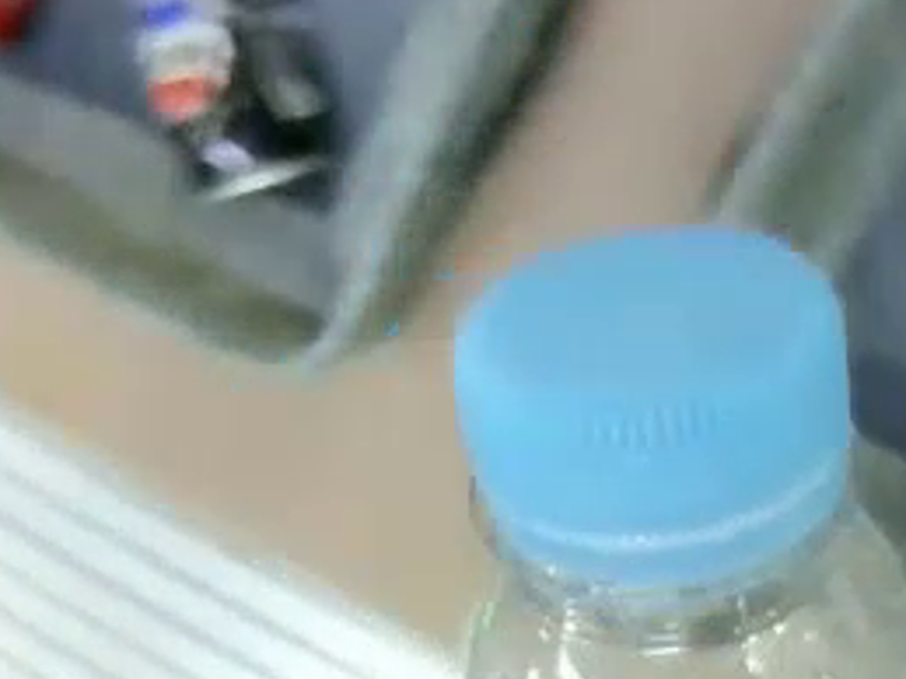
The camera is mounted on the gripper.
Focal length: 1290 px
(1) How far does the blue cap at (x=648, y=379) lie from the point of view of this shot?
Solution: approximately 9.1 cm
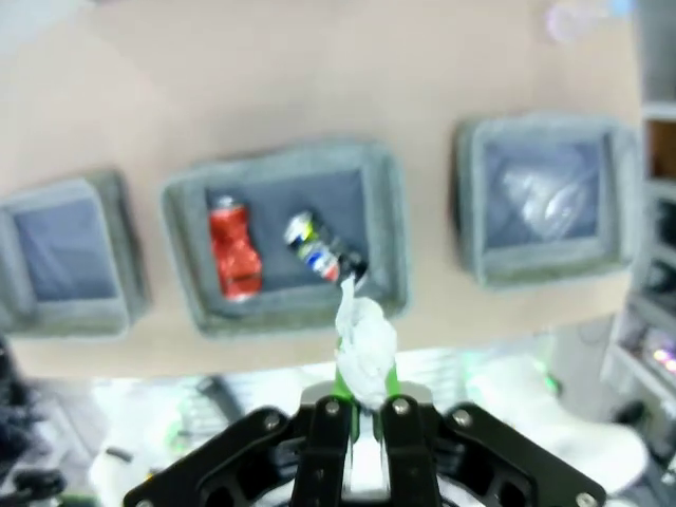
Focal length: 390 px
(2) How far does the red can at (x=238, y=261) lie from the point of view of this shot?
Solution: approximately 48.4 cm
